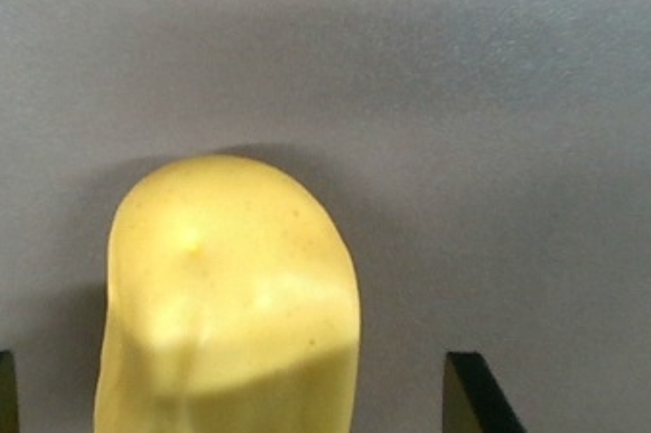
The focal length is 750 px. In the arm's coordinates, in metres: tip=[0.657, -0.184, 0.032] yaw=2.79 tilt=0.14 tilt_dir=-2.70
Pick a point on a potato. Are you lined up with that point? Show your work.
Potato: pixel (228, 360)
Going straight down, the gripper lands at: (230, 403)
Gap right in the image ≈ 0.000 m
Gap up in the image ≈ 0.016 m
Image right, in the arm's axes = (cos(yaw), sin(yaw)) = (cos(2.79), sin(2.79)) = (-0.939, 0.344)
Image up, in the arm's axes = (-sin(yaw), cos(yaw)) = (-0.344, -0.939)
Move = gap right * image right + gap up * image up = 0.000 * (-0.939, 0.344) + 0.016 * (-0.344, -0.939) = (-0.006, -0.015) m
Target = tip + move = (0.657, -0.184) + (-0.006, -0.015) = (0.651, -0.199) m
Length of the move = sqrt((-0.006)^2 + (-0.015)^2) = 0.016 m
Lined up (within 0.02 m)? 0.016 < 0.02, so yes
